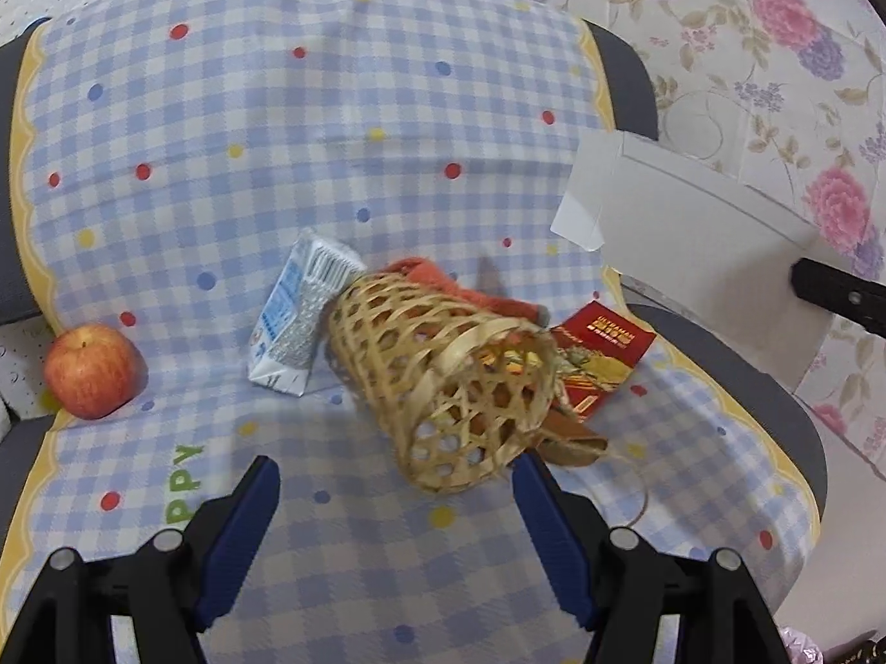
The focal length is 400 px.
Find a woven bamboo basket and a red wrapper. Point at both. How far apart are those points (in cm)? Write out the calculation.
Woven bamboo basket: at (404, 361), depth ≈ 18.5 cm
Red wrapper: at (602, 347), depth ≈ 31.7 cm
Difference in the image plane ≈ 17.9 cm
Depth difference = 31.7 − 18.5 = 13.2 cm
Straight-line distance = √(difference in the image plane² + depth difference²) = √(17.9² + 13.2²) = 22.2 cm
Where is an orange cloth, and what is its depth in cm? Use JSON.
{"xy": [423, 271], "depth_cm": 30.0}
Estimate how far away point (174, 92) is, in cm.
20.1
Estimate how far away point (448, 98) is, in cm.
28.1
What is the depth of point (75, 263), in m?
0.23
